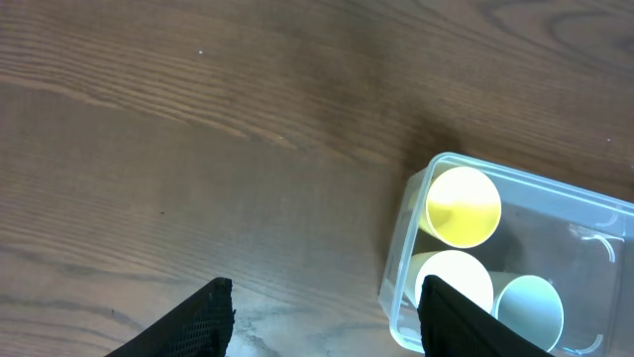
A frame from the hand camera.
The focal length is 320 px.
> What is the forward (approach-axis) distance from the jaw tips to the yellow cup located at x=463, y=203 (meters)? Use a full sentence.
The yellow cup located at x=463, y=203 lies ahead of the gripper tips, along the gripper axis, by 0.214 m.
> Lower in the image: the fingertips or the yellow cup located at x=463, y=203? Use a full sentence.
The fingertips are lower in the image.
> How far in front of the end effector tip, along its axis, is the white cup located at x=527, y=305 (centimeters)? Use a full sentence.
The approach-axis offset between the TCP and the white cup located at x=527, y=305 is 16.8 cm.
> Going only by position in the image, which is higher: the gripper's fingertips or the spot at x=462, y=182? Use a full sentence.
In the image, the spot at x=462, y=182 appears higher than the gripper's fingertips.
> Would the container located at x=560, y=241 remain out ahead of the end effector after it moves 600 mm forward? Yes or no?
no
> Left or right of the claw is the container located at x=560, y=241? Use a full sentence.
The container located at x=560, y=241 is positioned to the gripper's right.
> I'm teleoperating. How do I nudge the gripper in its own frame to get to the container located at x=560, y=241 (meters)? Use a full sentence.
It's 0.306 m to the right, 0.177 m down and 0.258 m forward.
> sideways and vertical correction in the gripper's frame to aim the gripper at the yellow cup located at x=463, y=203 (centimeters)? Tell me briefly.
You'd move 14.7 cm to the right and 9.5 cm down.
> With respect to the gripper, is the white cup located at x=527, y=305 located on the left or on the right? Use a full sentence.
From the hand's current position, the white cup located at x=527, y=305 is to the right.
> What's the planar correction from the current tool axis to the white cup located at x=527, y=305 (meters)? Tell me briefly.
You'd move 0.216 m to the right and 0.191 m down.
